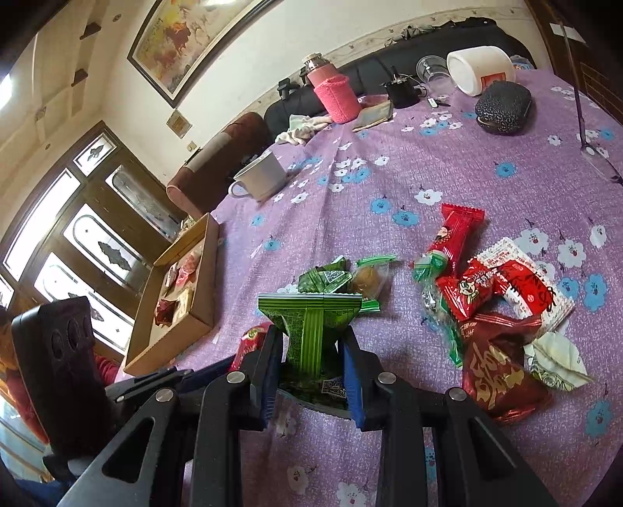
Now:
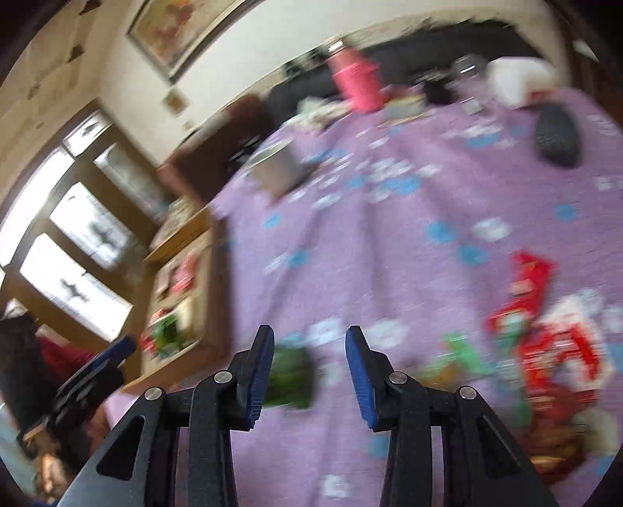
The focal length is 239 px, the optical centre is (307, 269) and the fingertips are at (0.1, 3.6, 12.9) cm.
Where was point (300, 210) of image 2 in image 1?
[278, 208]
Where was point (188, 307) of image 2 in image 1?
[186, 295]
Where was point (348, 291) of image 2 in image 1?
[306, 263]
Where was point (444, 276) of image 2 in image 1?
[378, 239]
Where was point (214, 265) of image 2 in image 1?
[209, 258]
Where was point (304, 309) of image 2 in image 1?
[272, 281]
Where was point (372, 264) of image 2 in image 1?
[325, 240]
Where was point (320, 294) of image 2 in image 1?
[285, 268]
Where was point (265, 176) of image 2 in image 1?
[253, 183]
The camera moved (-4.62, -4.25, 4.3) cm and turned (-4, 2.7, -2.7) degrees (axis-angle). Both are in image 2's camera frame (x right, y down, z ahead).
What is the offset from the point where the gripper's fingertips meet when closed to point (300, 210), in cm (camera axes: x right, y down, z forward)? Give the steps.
Same point in image 1: (278, 208)
Lens distortion: small
Without the rotation = (278, 208) rotated by (4, -2.7, 2.7) degrees = (269, 188)
Shift in x = 269 - 300 = -31 px
Pixels from centre = 269 - 307 = -38 px
Depth = (focal length * move right - pixels from centre * move ahead) / shift = (239 * (-4.62) - (-38) * 4.3) / (-31) = (-1104.18 - (-163.4)) / (-31) = -940.78 / (-31) = 30.3 cm
Right of the camera = (x - centre x) * depth / focal length = (300 - 307) * 30.3 / 239 = -0.9 cm
Down from the camera = (y - centre y) * depth / focal length = (210 - 269) * 30.3 / 239 = -7.5 cm
Offset = (right, down, depth) - fingertips = (-0.9, -7.5, 30.3) - (0.1, 3.6, 12.9) = (-1.0, -11.1, 17.4) cm
Between the fingers? no
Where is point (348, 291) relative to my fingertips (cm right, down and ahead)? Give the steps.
Same point in image 1: (306, 263)
Lens distortion: small
Without the rotation = (306, 263) rotated by (4, -2.7, 2.7) degrees = (295, 246)
Shift in x = 295 - 348 = -53 px
Pixels from centre = 295 - 307 = -12 px
Depth = (focal length * move right - pixels from centre * move ahead) / shift = (239 * (-4.62) - (-12) * 4.3) / (-53) = (-1104.18 - (-51.6)) / (-53) = -1052.58 / (-53) = 19.9 cm
Right of the camera = (x - centre x) * depth / focal length = (348 - 307) * 19.9 / 239 = 3.4 cm
Down from the camera = (y - centre y) * depth / focal length = (291 - 269) * 19.9 / 239 = 1.8 cm
Offset = (right, down, depth) - fingertips = (3.4, 1.8, 19.9) - (0.1, 3.6, 12.9) = (3.3, -1.8, 7.0) cm
Between the fingers? no
